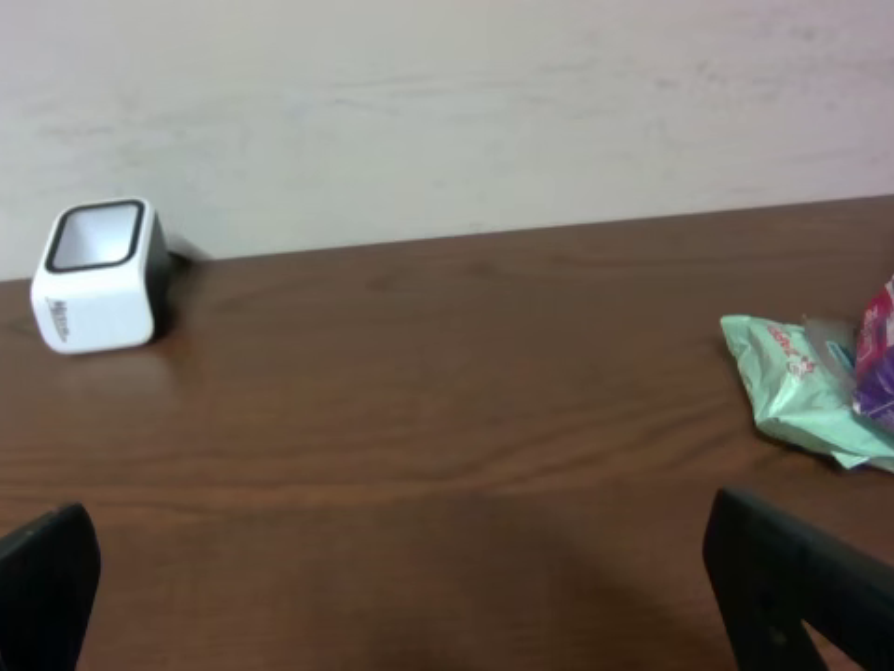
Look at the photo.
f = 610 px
[request] After a 100 millimetres push forward along its pointing axis, is the end effector still shy of the green packet?
[reply] yes
[request] left/right distance from the fingertips to the green packet
Give it in mm. Tell me briefly.
[reply] Roughly 229 millimetres to the right.
